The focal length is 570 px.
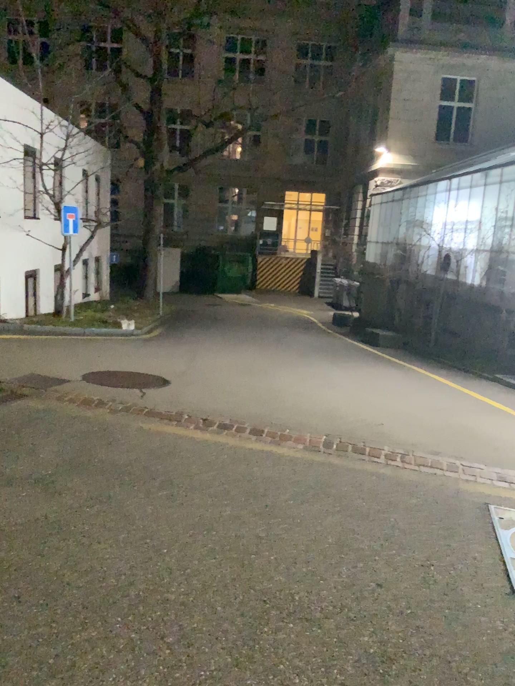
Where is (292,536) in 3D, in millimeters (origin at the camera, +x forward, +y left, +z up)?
(3336, -210, -1173)

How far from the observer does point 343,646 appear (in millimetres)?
2443

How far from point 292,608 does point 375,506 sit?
1.33 m

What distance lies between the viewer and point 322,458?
4.61 metres

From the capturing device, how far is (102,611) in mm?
2498

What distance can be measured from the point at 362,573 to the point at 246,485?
1.17 metres

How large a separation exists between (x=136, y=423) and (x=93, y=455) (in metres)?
0.79

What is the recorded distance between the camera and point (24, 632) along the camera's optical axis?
233 centimetres

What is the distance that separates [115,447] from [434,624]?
2.60m

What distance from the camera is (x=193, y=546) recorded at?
3.10m

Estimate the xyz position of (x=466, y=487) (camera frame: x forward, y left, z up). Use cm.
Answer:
(427, -157, -114)

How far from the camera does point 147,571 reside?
283cm

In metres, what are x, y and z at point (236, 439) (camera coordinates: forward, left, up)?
(4.80, 0.17, -0.87)

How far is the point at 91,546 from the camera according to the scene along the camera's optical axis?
2.98 metres

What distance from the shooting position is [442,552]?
3.30m

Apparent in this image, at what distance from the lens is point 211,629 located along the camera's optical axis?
2.46 meters
